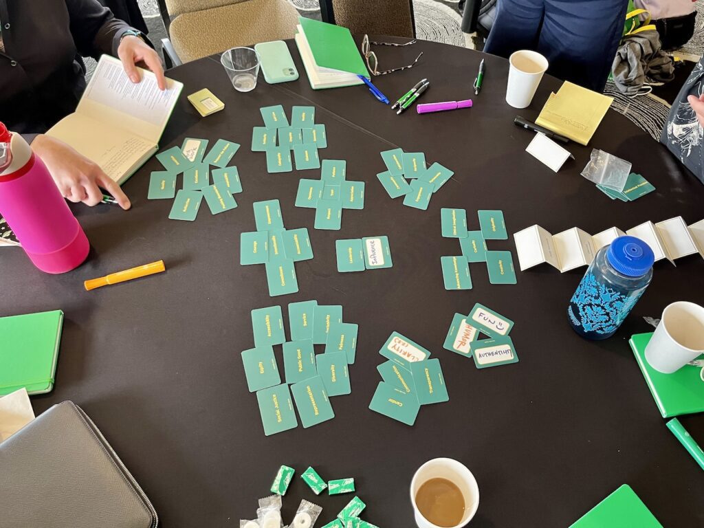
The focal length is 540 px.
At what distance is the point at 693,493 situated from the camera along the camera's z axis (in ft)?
2.74

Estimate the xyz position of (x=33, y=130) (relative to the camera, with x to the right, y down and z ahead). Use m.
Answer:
(-0.95, -0.40, 1.59)

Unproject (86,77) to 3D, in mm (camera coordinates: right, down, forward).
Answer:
(-1299, -915, 2625)

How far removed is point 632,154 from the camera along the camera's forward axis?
1.28 meters

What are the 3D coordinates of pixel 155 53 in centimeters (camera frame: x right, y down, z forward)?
(-52, -56, 142)

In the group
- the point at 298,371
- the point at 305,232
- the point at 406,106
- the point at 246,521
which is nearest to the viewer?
the point at 246,521

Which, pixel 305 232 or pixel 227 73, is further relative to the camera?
pixel 227 73

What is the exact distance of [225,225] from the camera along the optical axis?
1.16m

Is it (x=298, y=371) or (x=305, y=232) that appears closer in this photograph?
(x=298, y=371)

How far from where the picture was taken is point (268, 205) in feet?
3.89

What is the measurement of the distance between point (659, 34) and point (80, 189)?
9.50 ft

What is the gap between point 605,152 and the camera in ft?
4.20

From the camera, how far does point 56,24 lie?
5.02 ft

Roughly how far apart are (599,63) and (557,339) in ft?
3.75

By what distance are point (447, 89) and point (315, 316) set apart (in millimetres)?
772

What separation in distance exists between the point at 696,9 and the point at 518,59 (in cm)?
243

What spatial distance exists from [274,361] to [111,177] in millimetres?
600

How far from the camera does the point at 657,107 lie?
101 inches

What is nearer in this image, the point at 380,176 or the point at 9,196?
the point at 9,196

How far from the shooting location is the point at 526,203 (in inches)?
47.3

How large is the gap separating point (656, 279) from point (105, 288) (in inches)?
43.2

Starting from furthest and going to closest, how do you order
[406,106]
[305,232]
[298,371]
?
[406,106] > [305,232] > [298,371]

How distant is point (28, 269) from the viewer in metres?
1.08
